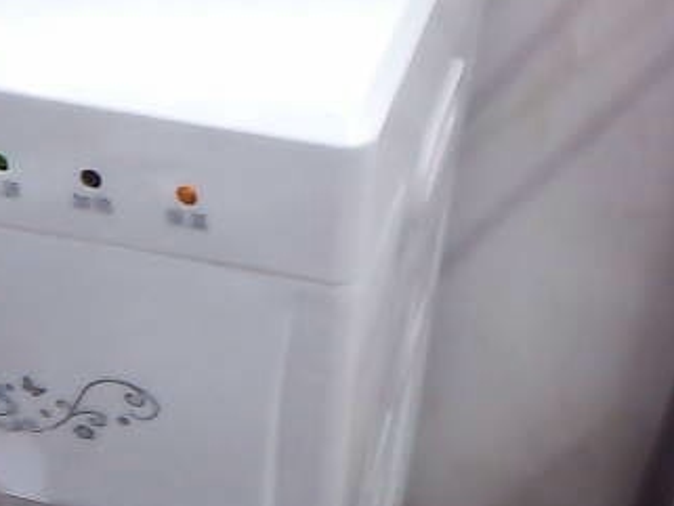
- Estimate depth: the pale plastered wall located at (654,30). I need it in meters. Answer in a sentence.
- I'd say 0.474m.
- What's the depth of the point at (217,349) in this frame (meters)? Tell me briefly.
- 0.247m, roughly.
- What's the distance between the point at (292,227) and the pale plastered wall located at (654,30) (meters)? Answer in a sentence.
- I'd say 0.321m.
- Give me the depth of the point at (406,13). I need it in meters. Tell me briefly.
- Roughly 0.243m from the viewpoint.
